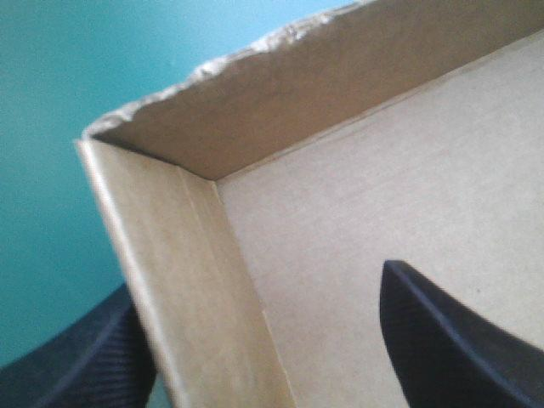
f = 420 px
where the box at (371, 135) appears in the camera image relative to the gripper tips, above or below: above
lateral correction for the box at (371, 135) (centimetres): right 5
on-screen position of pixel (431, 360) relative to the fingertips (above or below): below
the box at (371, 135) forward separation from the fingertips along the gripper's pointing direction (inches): 4
